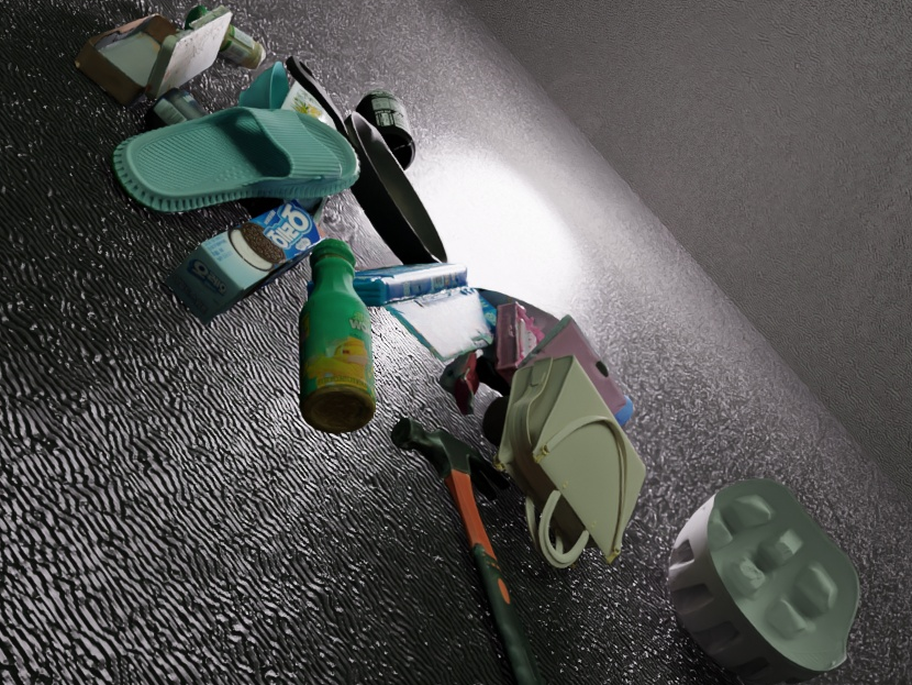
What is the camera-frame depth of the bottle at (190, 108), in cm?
105.9
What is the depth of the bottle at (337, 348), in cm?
94.6
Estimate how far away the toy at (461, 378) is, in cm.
113.5
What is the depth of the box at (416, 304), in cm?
112.2
